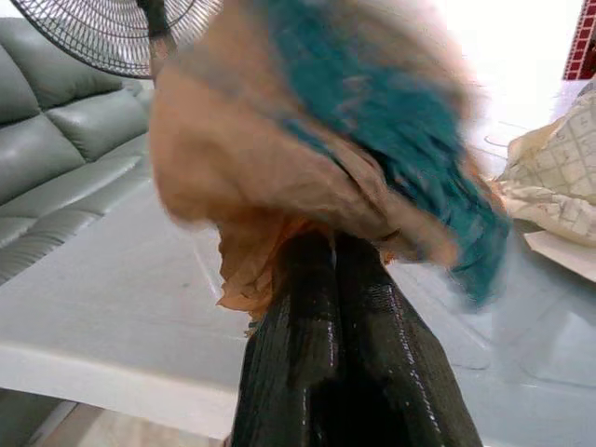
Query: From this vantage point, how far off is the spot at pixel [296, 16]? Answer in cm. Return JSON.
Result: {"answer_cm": 8.2}
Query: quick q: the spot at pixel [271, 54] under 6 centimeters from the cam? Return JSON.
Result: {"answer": false}
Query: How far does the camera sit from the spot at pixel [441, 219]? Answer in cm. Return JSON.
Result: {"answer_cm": 8.0}
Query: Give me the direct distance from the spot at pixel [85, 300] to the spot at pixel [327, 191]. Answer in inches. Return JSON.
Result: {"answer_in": 8.6}
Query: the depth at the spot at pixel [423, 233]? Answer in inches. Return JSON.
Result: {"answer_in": 3.1}
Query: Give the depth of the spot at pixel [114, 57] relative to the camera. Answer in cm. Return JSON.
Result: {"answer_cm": 70.2}
